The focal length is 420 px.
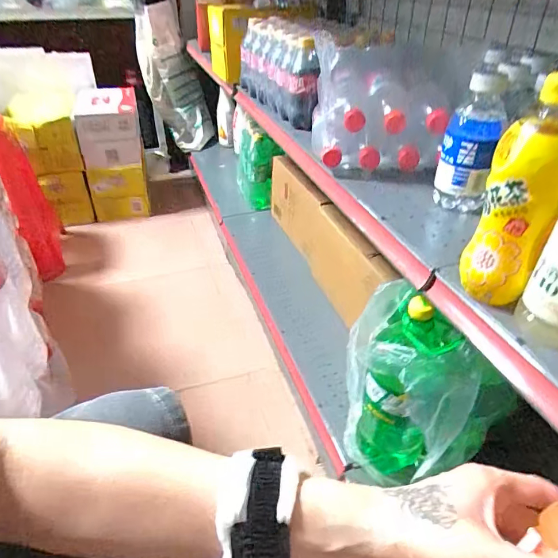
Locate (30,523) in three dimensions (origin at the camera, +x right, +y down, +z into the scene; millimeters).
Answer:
(-151, 149, 253)

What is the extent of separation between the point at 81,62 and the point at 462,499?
173.4 centimetres

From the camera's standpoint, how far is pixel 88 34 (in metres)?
1.760

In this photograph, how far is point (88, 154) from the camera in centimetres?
155.9

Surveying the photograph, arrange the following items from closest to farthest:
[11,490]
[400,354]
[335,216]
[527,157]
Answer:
[11,490], [527,157], [400,354], [335,216]

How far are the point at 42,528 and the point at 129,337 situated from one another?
1234mm

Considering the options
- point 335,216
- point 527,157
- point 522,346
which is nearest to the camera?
point 527,157

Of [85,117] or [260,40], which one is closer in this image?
[260,40]

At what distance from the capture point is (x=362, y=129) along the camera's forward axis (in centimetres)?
66.5

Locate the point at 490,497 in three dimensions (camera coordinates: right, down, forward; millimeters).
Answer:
(129, 134, 255)

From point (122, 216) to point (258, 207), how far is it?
0.666m

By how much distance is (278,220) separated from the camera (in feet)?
4.639

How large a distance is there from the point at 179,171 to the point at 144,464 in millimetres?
1863

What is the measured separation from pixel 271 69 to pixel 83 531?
993mm

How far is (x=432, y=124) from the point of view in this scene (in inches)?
24.98

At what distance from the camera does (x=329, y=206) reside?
40.40 inches

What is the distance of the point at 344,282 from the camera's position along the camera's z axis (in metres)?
1.293

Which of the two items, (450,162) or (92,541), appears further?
(450,162)

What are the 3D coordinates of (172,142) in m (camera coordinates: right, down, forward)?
(-0.506, -0.646, 1.978)

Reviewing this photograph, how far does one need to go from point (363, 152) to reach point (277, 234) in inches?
32.66

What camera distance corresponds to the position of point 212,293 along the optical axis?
1.515 meters

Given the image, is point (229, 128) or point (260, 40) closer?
point (260, 40)

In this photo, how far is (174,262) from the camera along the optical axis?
162.7cm
